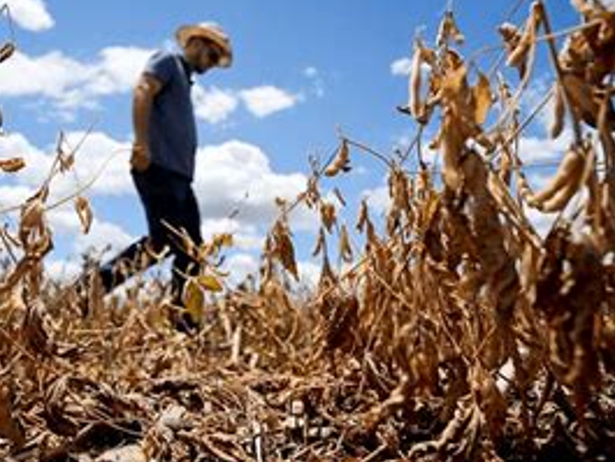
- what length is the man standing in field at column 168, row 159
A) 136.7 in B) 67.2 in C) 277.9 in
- B) 67.2 in
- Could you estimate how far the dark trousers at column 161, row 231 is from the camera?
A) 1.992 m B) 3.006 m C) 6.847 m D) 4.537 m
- D) 4.537 m
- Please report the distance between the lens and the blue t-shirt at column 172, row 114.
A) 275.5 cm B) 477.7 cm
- B) 477.7 cm
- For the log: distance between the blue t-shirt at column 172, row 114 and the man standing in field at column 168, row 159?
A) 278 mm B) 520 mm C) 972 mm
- A) 278 mm
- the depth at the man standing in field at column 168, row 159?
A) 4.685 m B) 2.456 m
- A) 4.685 m
